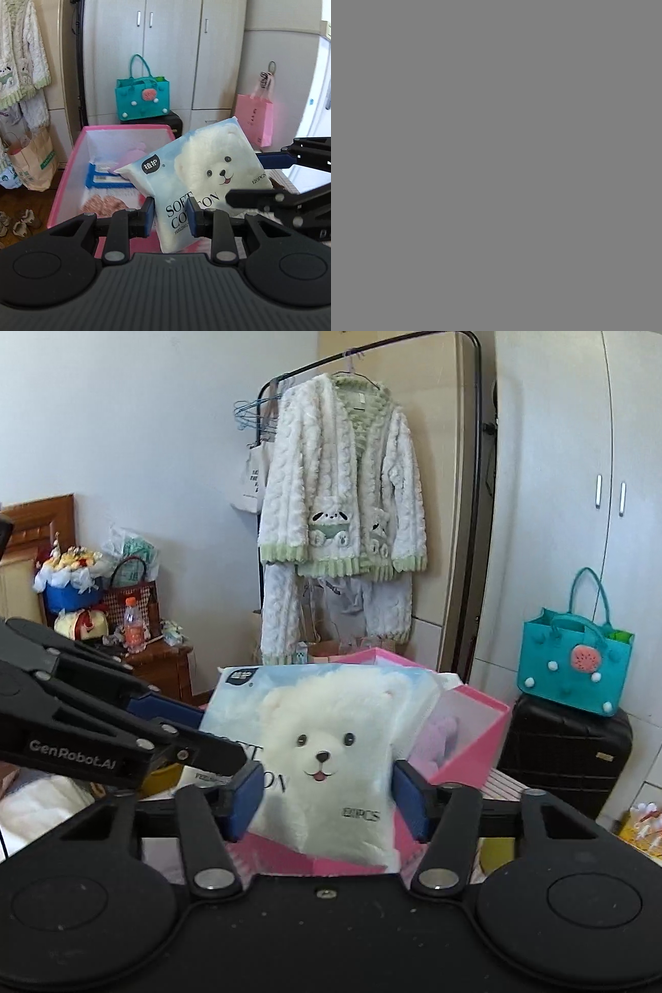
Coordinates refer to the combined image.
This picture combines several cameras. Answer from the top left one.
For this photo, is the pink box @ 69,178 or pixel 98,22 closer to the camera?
pink box @ 69,178

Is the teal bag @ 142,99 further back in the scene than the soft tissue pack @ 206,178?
yes

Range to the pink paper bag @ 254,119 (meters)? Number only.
0.987

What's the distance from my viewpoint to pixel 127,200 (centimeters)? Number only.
37.3

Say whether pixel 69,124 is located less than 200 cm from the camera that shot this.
yes

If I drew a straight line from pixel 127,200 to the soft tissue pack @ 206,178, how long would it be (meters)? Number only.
0.244

